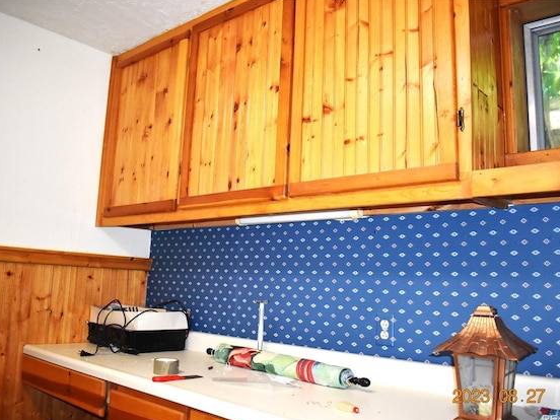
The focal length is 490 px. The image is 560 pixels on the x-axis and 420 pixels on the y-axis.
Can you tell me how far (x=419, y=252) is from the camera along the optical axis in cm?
177

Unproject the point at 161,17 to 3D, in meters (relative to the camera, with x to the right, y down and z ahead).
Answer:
(-0.57, -0.92, 2.34)

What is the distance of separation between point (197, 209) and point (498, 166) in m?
1.22

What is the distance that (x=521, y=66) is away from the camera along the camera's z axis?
5.53ft

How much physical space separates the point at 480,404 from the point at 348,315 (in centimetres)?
75

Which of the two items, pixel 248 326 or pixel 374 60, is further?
pixel 248 326

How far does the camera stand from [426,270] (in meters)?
1.74

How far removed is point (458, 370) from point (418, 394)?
403 millimetres

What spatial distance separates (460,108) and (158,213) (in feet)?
4.77

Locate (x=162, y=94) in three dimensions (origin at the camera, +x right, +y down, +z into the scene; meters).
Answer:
(-0.58, -0.57, 2.43)

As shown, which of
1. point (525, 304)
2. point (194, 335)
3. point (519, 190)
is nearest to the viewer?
point (519, 190)

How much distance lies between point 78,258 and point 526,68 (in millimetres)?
2211

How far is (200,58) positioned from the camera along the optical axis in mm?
2267

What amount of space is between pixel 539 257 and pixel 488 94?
53cm

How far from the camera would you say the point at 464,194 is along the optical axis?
136 cm

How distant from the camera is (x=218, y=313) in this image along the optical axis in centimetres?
241

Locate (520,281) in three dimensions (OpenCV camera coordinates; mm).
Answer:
(765, 227, 1537)

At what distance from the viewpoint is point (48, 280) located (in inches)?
96.0

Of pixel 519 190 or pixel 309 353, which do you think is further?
pixel 309 353

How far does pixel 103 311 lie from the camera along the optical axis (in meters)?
2.41

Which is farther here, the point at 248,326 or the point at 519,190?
the point at 248,326

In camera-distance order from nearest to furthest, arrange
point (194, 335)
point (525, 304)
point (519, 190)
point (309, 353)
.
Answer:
point (519, 190) → point (525, 304) → point (309, 353) → point (194, 335)

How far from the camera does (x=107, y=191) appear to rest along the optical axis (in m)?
2.64
